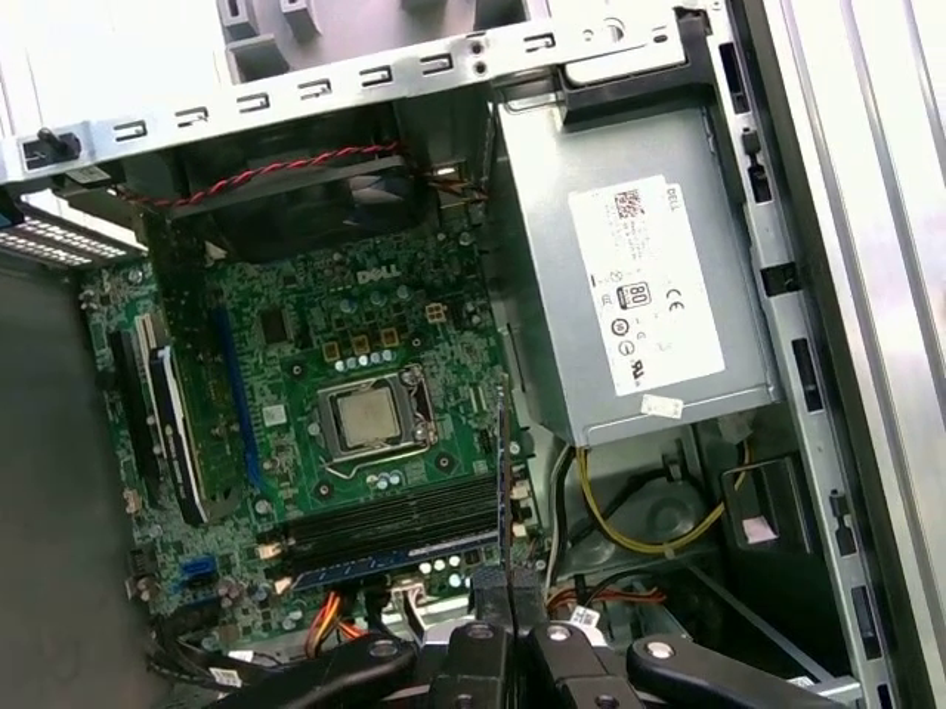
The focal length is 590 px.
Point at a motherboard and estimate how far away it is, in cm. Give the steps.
Position in the image: (303, 402)
Opposite edges: (115, 449), (506, 384)
Apparent size = √((506 − 115)² + (449 − 384)²) = 396 px
Real size ≈ 24.1 cm
Depth = focal length × real size / apparent size = 590 × 24.1 / 396 = 35.9 cm
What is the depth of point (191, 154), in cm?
21.2
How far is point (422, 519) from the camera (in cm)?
35.0
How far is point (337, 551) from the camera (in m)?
0.349
